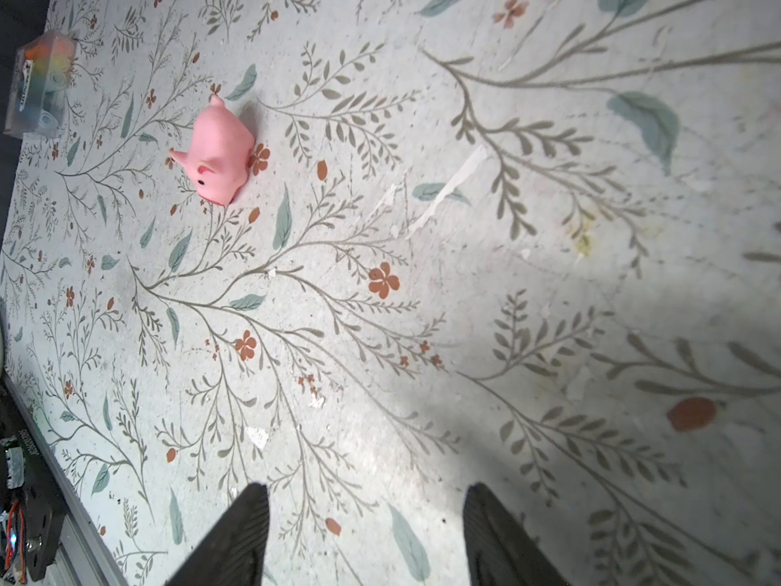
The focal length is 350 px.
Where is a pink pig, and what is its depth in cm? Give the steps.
Position in the image: (214, 162)
Opposite edges: (194, 183), (241, 122)
Size in pixels = √((241 - 194)² + (183 - 122)²) = 77 px
Real size ≈ 3.9 cm
Distance from the camera = focal length × real size / size in pixels = 350 × 3.9 / 77 = 17.7 cm
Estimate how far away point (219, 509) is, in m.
0.19
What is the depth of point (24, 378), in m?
0.37
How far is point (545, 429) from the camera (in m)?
0.11
